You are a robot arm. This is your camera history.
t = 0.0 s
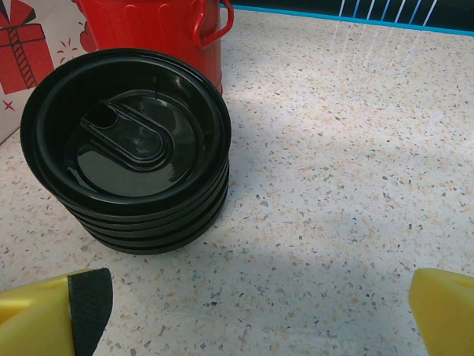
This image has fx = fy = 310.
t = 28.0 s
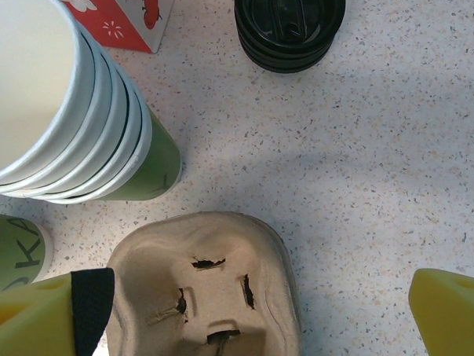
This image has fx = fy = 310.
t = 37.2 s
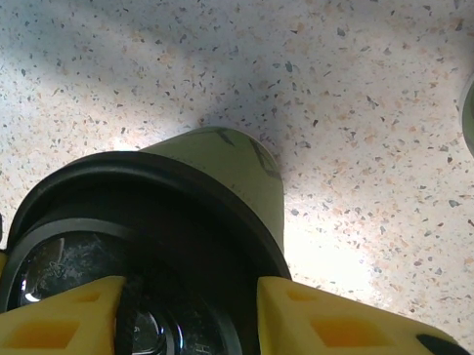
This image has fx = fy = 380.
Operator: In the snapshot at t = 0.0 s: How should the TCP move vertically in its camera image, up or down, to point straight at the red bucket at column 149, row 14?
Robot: Go up.
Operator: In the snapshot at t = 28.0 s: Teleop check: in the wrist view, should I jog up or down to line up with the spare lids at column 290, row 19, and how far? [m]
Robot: You need 0.072m up.
